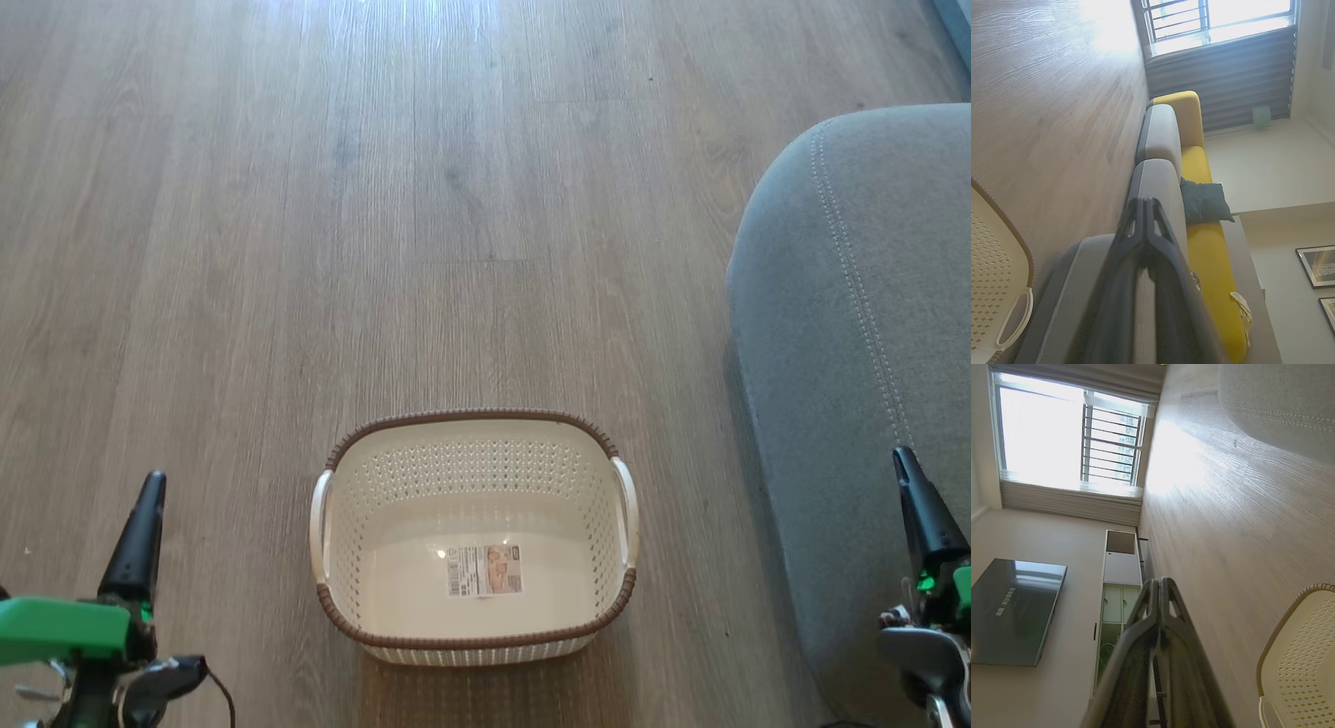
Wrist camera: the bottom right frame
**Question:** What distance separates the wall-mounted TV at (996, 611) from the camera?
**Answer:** The camera is 194.0cm from the wall-mounted TV at (996, 611).

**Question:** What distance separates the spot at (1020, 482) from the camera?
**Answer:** The camera is 322.5cm from the spot at (1020, 482).

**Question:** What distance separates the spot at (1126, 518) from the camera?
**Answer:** The camera is 360.4cm from the spot at (1126, 518).

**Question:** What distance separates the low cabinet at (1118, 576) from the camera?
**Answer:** The camera is 200.6cm from the low cabinet at (1118, 576).

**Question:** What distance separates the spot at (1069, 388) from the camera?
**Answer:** The camera is 287.7cm from the spot at (1069, 388).

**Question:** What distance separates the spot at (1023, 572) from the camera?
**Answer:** The camera is 236.3cm from the spot at (1023, 572).

